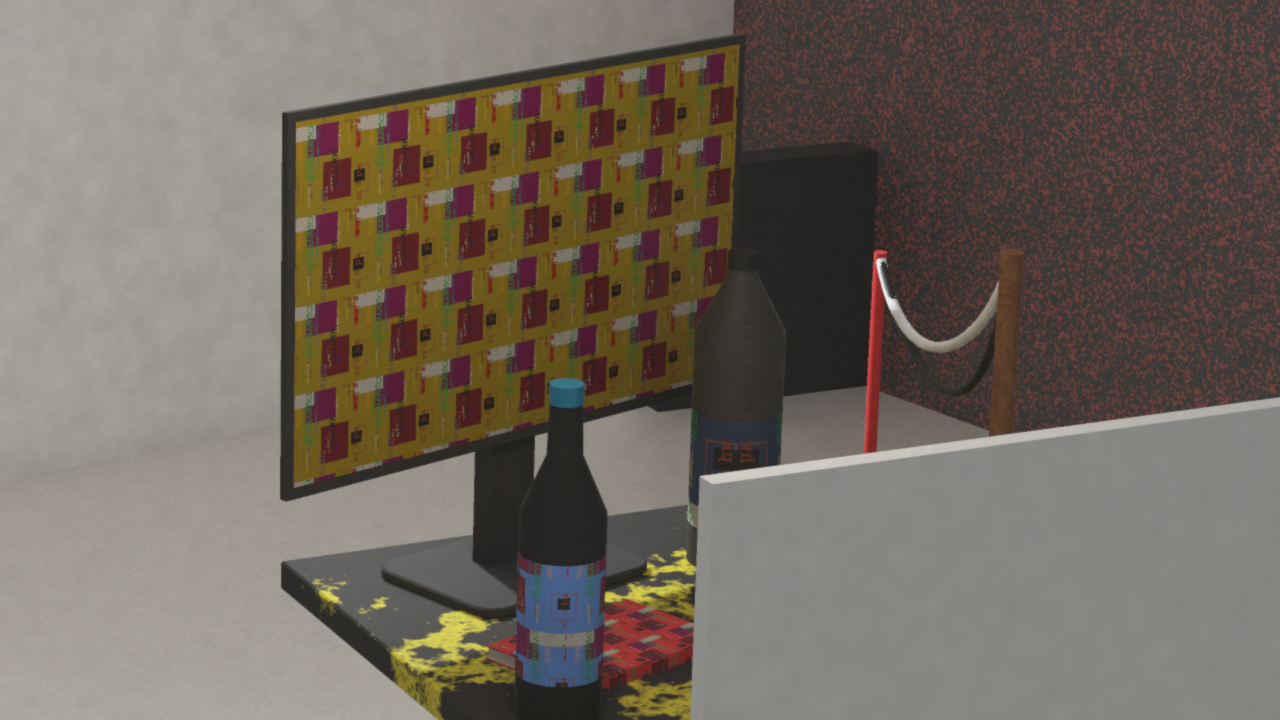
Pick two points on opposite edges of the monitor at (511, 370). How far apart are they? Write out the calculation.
Actual span ≈ 50.4 cm
Opposite edges: (511, 615), (513, 72)
Span in pixels = √((513 − 511)² + (615 − 72)²) = 543 px
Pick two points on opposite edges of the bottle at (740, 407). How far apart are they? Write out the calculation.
Actual span ≈ 8.6 cm
Opposite edges: (692, 406), (782, 409)
Span in pixels = √((782 − 692)² + (409 − 406)²) = 90 px
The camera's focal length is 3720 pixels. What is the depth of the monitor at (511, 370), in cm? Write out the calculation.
Distance = focal length × actual span ÷ span in pixels = 3720 × 50.4 ÷ 543 = 345.3 cm
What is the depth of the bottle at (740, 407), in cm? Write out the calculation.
Distance = focal length × actual span ÷ span in pixels = 3720 × 8.6 ÷ 90 = 355.5 cm
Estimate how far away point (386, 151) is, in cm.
333.0
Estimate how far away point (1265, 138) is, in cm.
593.4
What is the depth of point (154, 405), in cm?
625.7
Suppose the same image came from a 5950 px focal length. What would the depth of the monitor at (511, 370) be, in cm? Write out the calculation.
Distance = focal length × actual span ÷ span in pixels = 5950 × 50.4 ÷ 543 = 552.3 cm
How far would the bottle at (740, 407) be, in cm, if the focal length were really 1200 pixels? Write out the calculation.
Distance = focal length × actual span ÷ span in pixels = 1200 × 8.6 ÷ 90 = 114.7 cm
